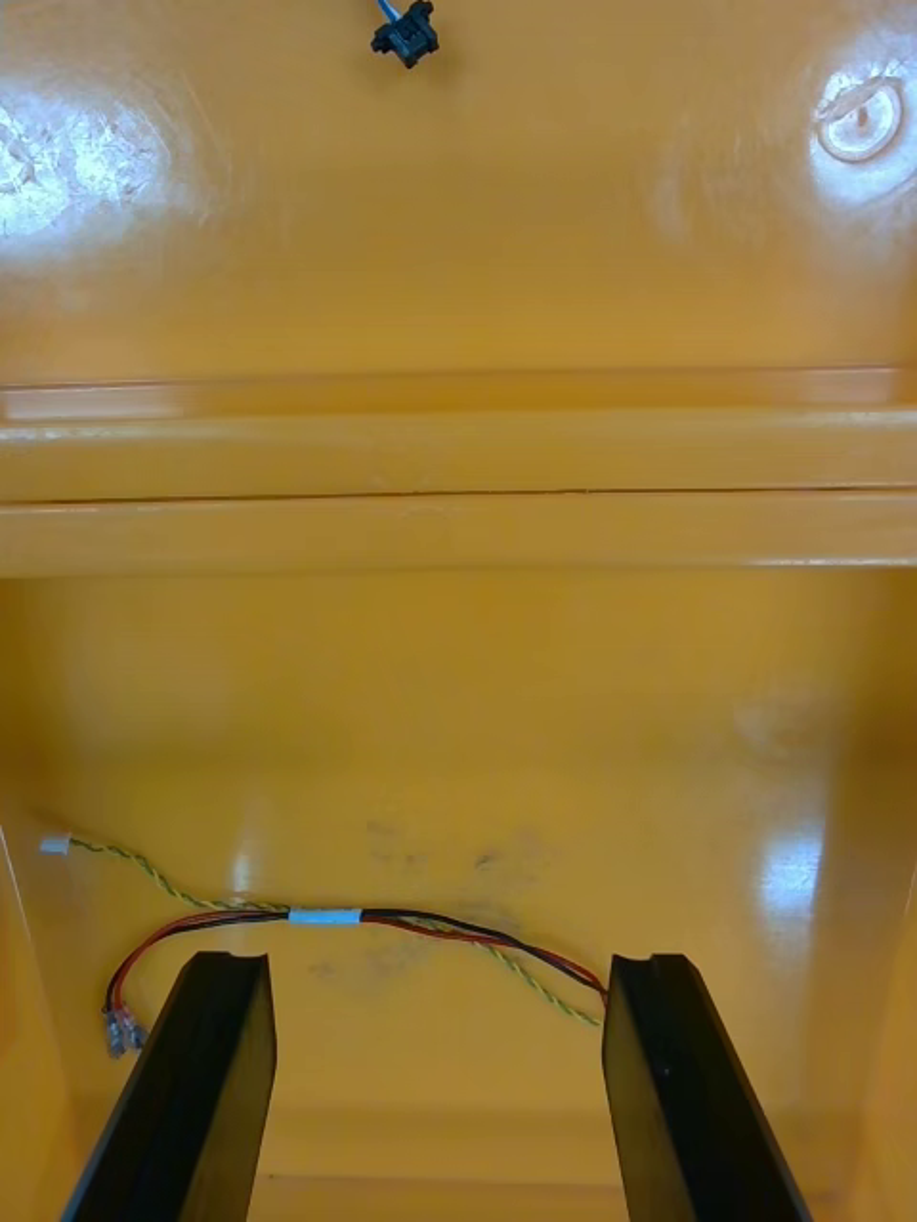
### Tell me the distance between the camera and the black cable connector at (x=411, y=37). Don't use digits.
sixteen centimetres

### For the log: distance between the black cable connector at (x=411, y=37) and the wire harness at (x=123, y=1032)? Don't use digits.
thirty-two centimetres

